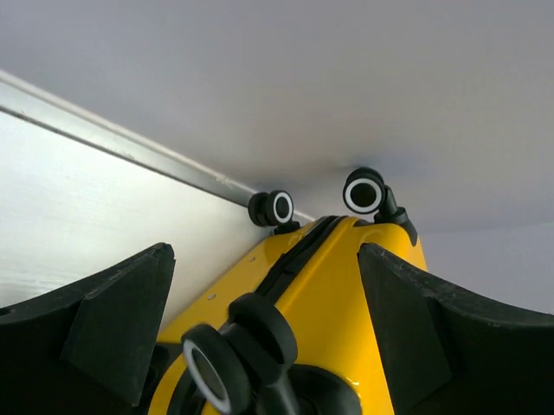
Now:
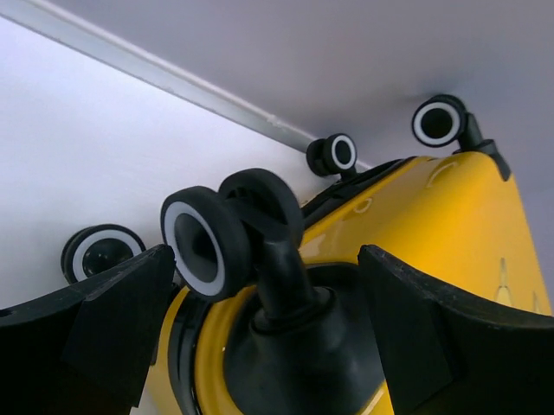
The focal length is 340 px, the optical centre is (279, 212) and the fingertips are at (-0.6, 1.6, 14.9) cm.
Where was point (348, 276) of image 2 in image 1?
[318, 380]
